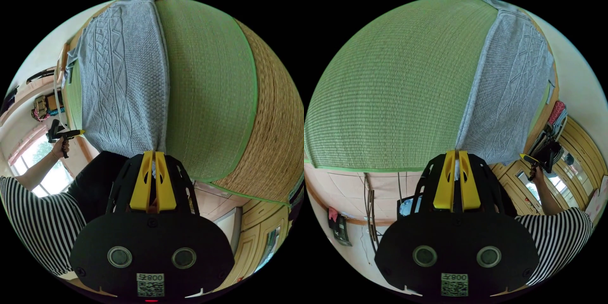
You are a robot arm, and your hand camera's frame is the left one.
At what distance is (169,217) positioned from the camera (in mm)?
47
